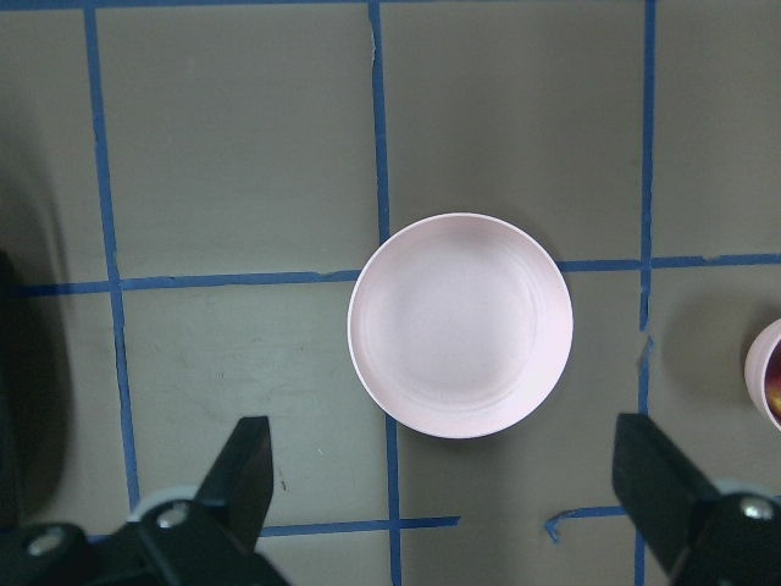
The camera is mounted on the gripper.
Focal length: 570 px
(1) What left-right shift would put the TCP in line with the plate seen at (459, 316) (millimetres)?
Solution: right: 34mm
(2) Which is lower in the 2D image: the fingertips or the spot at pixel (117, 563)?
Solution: the spot at pixel (117, 563)
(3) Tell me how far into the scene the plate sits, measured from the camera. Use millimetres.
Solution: roughly 522mm
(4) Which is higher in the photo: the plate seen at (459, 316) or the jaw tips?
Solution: the plate seen at (459, 316)
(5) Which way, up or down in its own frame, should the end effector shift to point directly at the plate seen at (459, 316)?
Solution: down
